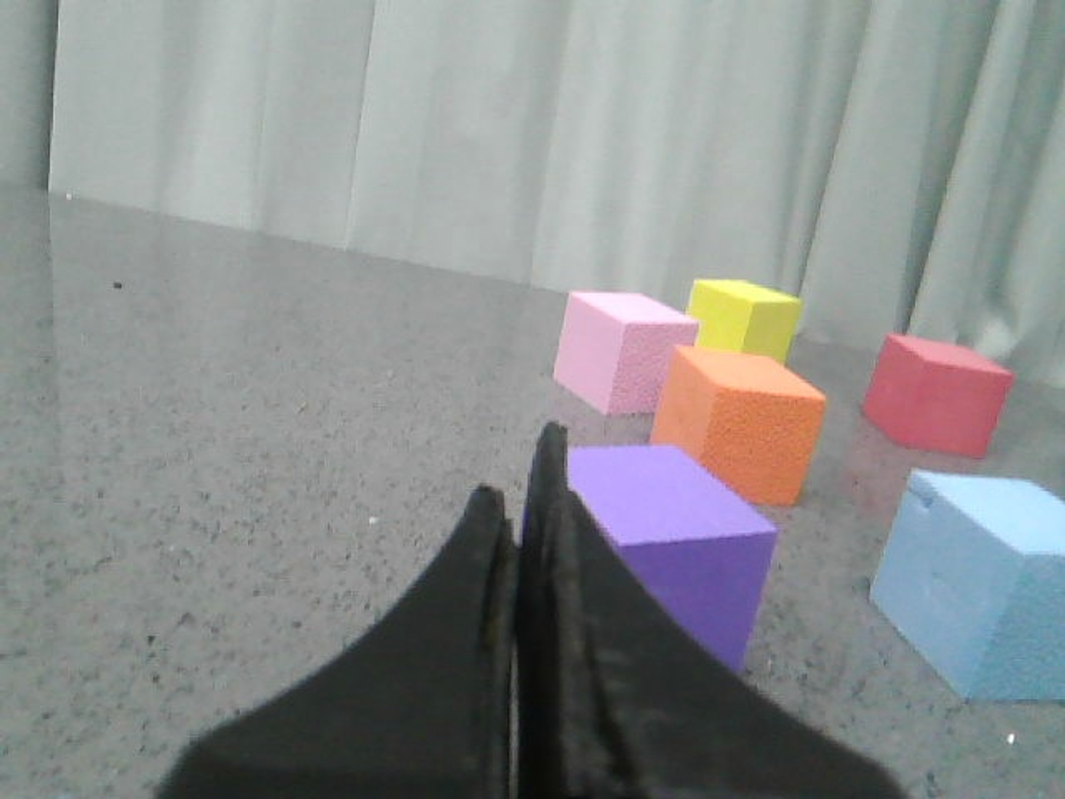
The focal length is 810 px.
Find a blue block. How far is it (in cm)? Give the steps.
Pixel: (970, 578)
Edge pixels: (967, 476), (967, 696)
Apparent size = 696 - 476 = 220 px
True size ≈ 8.3 cm
Distance from the camera = focal length * true size / apparent size = 810 * 8.3 / 220 = 30.6 cm
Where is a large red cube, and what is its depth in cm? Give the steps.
Pixel: (937, 395)
Edge pixels: (919, 448), (953, 345)
Apparent size = sqrt((953 - 919)^2 + (448 - 345)^2) = 108 px
True size ≈ 7.5 cm
Distance from the camera = focal length * true size / apparent size = 810 * 7.5 / 108 = 56.2 cm
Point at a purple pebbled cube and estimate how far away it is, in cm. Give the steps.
Pixel: (696, 545)
Edge pixels: (599, 447), (758, 606)
Apparent size = sqrt((758 - 599)^2 + (606 - 447)^2) = 225 px
True size ≈ 7.3 cm
Distance from the camera = focal length * true size / apparent size = 810 * 7.3 / 225 = 26.3 cm
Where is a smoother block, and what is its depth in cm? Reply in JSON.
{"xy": [619, 337], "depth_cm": 47.6}
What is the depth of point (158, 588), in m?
0.27
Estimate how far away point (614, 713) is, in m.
0.07
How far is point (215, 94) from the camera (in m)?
0.75
